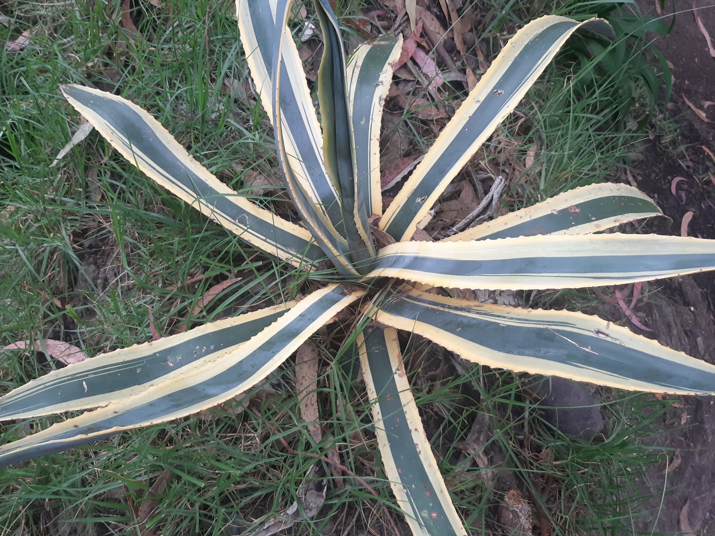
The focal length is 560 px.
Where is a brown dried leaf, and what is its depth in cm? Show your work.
Location: (308, 386)
Opposite edges: (304, 342), (316, 441)
Size in pixels = √((316 - 304)² + (441 - 342)²) = 100 px
Physical size ≈ 13.0 cm
Depth = focal length · physical size / size in pixels = 560 · 13.0 / 100 = 72.8 cm
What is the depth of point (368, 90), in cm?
75.6
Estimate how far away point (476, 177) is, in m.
0.908
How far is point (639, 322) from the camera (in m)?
0.984
